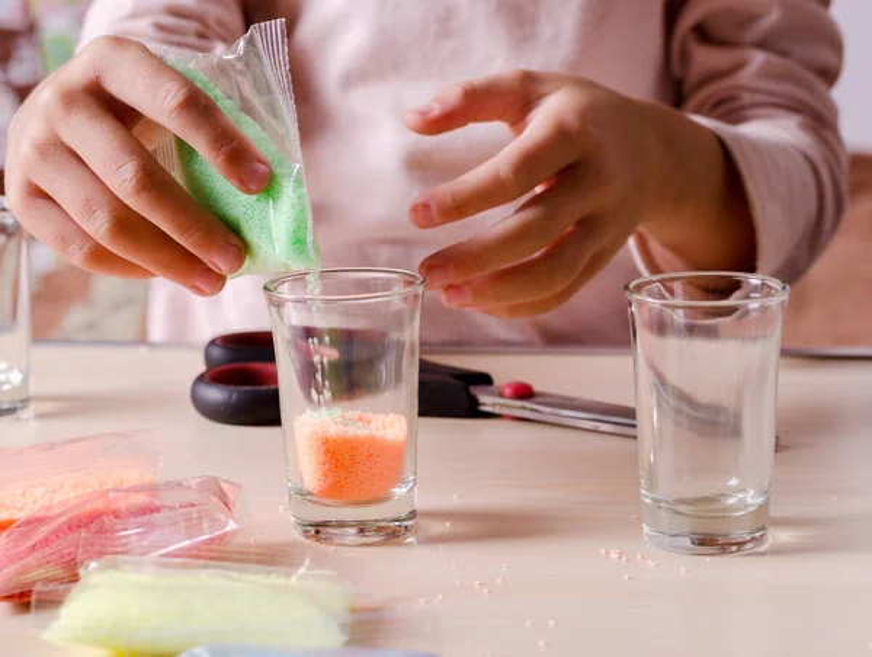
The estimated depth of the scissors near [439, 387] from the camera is 550 millimeters.
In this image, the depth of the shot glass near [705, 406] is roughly 433 millimeters.
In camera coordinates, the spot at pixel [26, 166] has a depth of 514 millimeters.
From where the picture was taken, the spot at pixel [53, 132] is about 505 millimeters away.
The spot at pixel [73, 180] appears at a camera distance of 499 millimeters.
